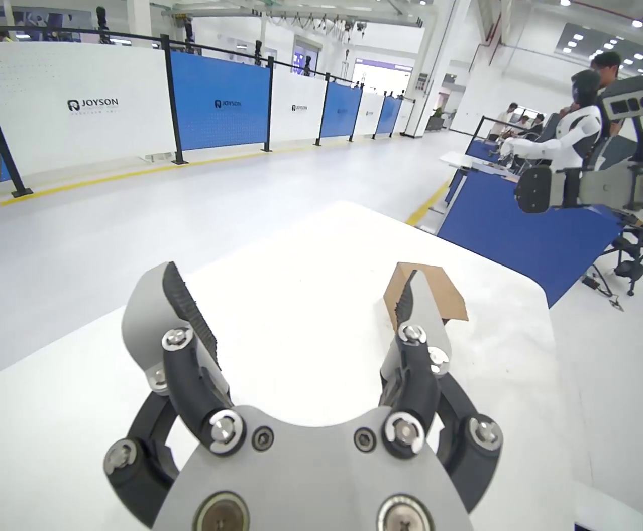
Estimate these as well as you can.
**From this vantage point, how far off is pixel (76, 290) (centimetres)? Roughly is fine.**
113 cm from the camera.

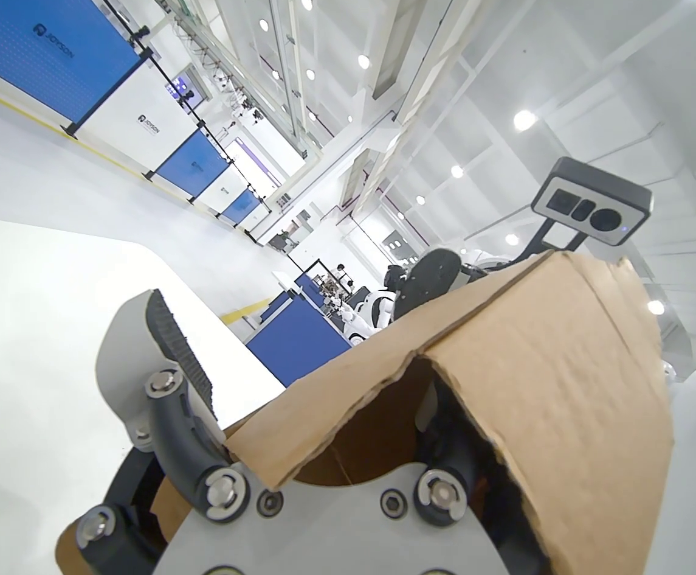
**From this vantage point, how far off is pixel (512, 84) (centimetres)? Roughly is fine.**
355 cm from the camera.

